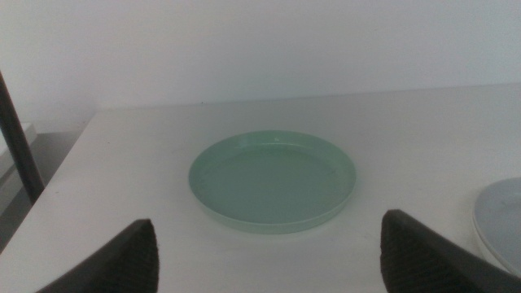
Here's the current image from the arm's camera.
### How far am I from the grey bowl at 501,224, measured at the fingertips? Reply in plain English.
From the end effector fingertips to the grey bowl at 501,224 it is 0.317 meters.

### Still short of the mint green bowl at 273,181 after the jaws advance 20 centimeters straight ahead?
Yes

